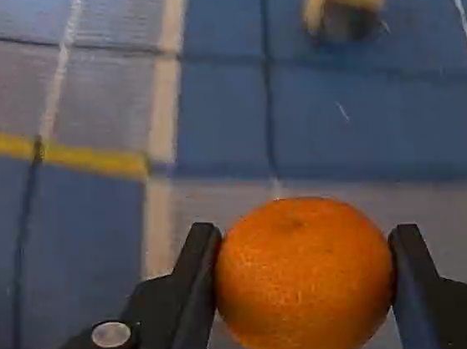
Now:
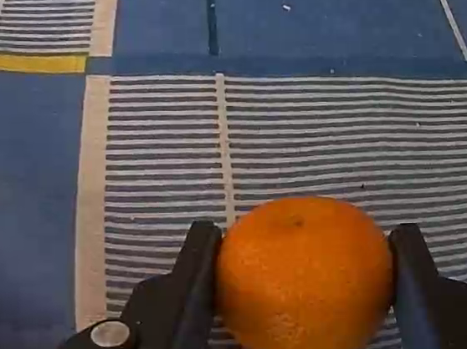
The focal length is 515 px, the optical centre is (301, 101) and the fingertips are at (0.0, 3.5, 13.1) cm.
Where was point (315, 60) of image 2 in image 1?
[365, 165]
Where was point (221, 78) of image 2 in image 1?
[277, 184]
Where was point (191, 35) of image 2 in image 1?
[249, 139]
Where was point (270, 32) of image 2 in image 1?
[325, 137]
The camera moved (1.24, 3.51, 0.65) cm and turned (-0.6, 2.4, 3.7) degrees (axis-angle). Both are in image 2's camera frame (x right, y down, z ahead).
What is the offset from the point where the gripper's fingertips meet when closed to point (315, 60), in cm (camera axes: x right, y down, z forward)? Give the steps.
Match in image 1: (365, 165)
Lens distortion: small
Corrected for the turn = (365, 165) rotated by (0.6, -2.4, -3.7) degrees = (347, 156)
Shift in y = 156 − 60 = 96 px
Pixels from centre = 156 − 101 = 55 px
Depth = (focal length × move down − pixels from centre × move ahead) / shift = (515 × 3.51 − 55 × 0.65) / 96 = (1807.65 − 35.75) / 96 = 1771.9 / 96 = 18.5 cm
Right of the camera = (x − centre x) × depth / focal length = (315 − 301) × 18.5 / 515 = 0.5 cm
Down from the camera = (y − centre y) × depth / focal length = (60 − 101) × 18.5 / 515 = -1.5 cm
Offset = (right, down, depth) − fingertips = (0.5, -1.5, 18.5) − (0.0, 3.5, 13.1) = (0.5, -5.0, 5.4) cm
Is that point where the fingertips would close? no
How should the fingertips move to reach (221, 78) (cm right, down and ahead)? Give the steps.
Match in image 1: (277, 184)
Lens distortion: small
Corrected for the turn = (277, 184) rotated by (0.6, -2.4, -3.7) degrees = (261, 181)
Shift in y = 181 − 78 = 103 px
Pixels from centre = 181 − 101 = 80 px
Depth = (focal length × move down − pixels from centre × move ahead) / shift = (515 × 3.51 − 80 × 0.65) / 103 = (1807.65 − 52) / 103 = 1755.65 / 103 = 17.0 cm
Right of the camera = (x − centre x) × depth / focal length = (221 − 301) × 17.0 / 515 = -2.6 cm
Down from the camera = (y − centre y) × depth / focal length = (78 − 101) × 17.0 / 515 = -0.8 cm
Offset = (right, down, depth) − fingertips = (-2.6, -0.8, 17.0) − (0.0, 3.5, 13.1) = (-2.6, -4.3, 3.9) cm
Is that point where the fingertips would close? no
